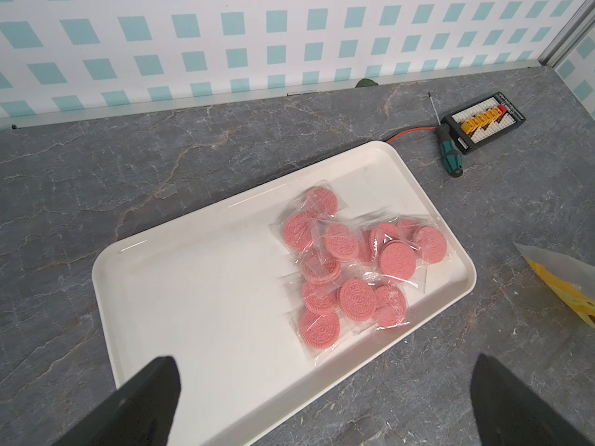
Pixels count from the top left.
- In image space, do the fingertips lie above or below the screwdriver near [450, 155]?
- In the image, the fingertips are below the screwdriver near [450, 155].
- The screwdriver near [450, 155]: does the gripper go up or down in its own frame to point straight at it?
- Shift down.
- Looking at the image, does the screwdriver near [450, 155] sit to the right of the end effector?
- yes
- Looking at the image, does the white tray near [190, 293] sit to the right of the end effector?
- no
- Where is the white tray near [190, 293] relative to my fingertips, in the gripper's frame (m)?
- Move 0.143 m to the left, 0.147 m down and 0.196 m forward.
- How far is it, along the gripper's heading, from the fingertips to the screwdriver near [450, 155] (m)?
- 0.377 m or so.
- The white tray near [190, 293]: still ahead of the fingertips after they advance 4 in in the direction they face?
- yes
